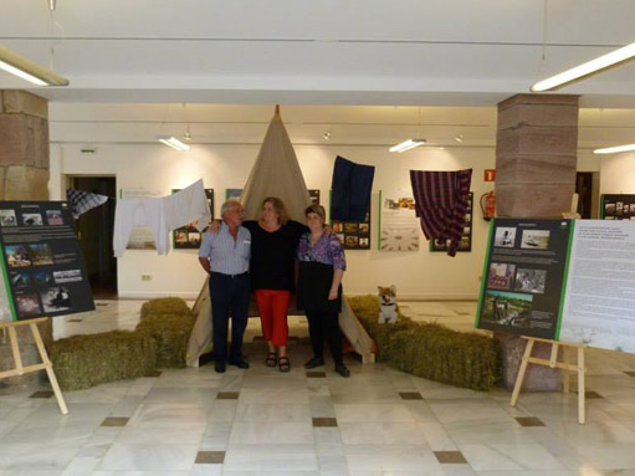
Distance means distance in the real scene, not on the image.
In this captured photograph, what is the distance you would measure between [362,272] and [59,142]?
501cm

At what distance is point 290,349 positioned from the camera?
5.40m

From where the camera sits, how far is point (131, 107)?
705cm

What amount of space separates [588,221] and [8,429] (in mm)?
3971

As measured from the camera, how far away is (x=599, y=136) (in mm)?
8001

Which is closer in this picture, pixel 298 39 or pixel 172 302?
pixel 298 39

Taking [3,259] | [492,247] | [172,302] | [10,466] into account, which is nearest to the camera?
[10,466]

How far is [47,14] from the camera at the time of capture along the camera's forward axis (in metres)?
2.86

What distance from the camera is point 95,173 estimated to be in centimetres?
809

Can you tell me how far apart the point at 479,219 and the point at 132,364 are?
5980 mm

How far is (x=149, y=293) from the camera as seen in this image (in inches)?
325

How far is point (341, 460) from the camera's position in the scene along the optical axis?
3.03 m

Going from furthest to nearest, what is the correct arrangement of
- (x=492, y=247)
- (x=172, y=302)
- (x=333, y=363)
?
(x=172, y=302)
(x=333, y=363)
(x=492, y=247)

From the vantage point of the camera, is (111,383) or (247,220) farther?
(247,220)

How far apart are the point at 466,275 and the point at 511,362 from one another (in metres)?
4.40

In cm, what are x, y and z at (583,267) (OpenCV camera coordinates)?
(174, 20, 359)

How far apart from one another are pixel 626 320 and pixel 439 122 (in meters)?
4.67

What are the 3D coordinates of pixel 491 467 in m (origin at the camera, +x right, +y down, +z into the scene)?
(0.95, 1.26, 2.98)

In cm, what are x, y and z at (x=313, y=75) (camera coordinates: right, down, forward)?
(-3, -122, 405)

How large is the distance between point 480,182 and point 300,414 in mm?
5865

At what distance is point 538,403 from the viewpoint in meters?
3.99

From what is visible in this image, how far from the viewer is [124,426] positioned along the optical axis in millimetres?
3438

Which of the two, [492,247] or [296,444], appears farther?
[492,247]
